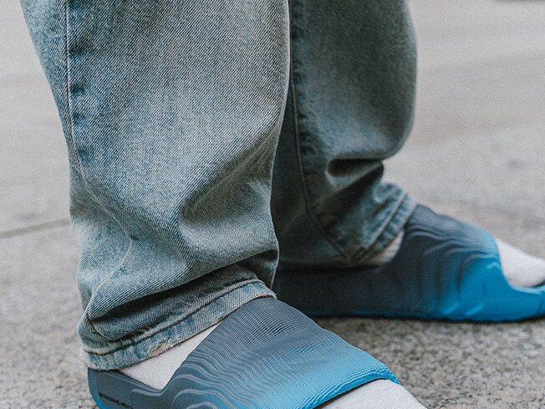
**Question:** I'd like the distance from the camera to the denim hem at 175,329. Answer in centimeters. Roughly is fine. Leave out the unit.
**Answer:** 87

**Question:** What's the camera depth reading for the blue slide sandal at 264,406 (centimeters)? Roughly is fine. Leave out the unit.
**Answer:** 81

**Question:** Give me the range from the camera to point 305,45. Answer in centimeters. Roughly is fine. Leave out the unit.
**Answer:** 96

